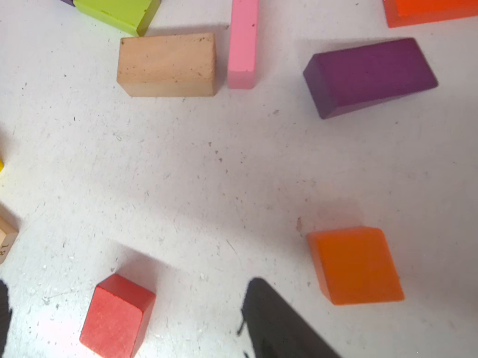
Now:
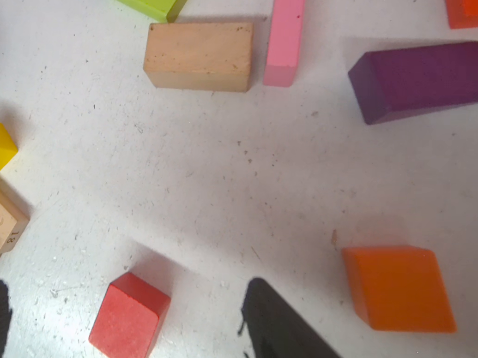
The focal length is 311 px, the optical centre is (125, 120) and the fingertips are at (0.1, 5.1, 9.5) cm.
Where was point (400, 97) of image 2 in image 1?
[347, 92]
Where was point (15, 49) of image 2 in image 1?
out of view
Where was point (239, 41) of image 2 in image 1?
[202, 50]
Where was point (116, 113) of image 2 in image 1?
[95, 124]
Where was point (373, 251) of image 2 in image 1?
[332, 234]
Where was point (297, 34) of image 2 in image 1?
[253, 41]
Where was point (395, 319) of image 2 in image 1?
[353, 294]
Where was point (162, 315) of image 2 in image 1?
[148, 311]
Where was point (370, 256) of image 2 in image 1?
[330, 239]
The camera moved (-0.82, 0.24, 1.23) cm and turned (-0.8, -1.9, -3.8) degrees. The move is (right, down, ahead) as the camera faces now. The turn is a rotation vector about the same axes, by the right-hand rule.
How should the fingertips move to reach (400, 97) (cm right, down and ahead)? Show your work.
Match in image 1: (347, 92)
Lens distortion: small
Without the rotation = (347, 92) rotated by (0.8, 1.9, 3.8) degrees = (365, 102)
Shift in x = 365 - 400 = -35 px
Pixels from centre = 365 - 125 = 240 px
Depth = (focal length · move right - pixels from centre · move ahead) / shift = (311 · (-0.82) - 240 · 1.23) / (-35) = (-255.02 - 295.2) / (-35) = -550.22 / (-35) = 15.7 cm
Right of the camera = (x - centre x) · depth / focal length = (400 - 125) · 15.7 / 311 = 13.9 cm
Down from the camera = (y - centre y) · depth / focal length = (97 - 120) · 15.7 / 311 = -1.2 cm
From the fingertips = (right, down, depth) - fingertips = (13.9, -1.2, 15.7) - (0.1, 5.1, 9.5) = (13.8, -6.3, 6.2) cm
Is that point where the fingertips would close? no
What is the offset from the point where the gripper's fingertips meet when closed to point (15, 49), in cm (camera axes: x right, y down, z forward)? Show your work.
Match in image 1: out of view, so can't triangulate
Depth ≈ 26.7 cm
Right of the camera ≈ -9.5 cm
Down from the camera ≈ -5.8 cm
From the fingertips = (right, down, depth) - fingertips = (-9.5, -5.8, 26.7) - (0.1, 5.1, 9.5) = (-9.6, -10.9, 17.2) cm
Is that point where the fingertips would close? no
